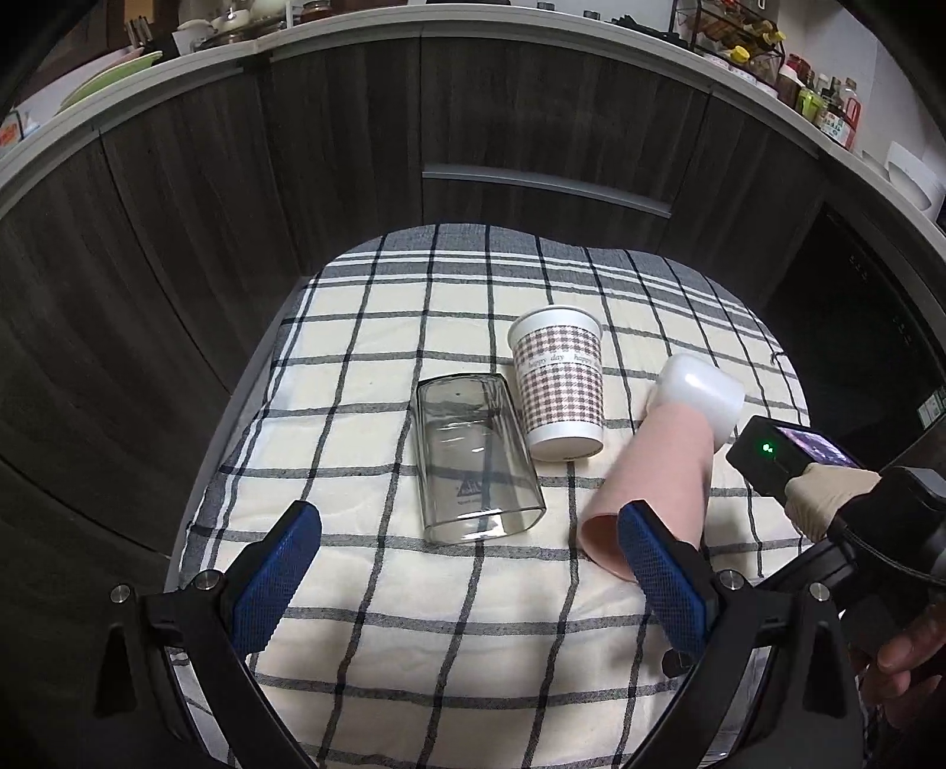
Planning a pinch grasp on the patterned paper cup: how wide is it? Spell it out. Six centimetres
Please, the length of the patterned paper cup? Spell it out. Eleven centimetres
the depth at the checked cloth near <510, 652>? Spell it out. Eighteen centimetres
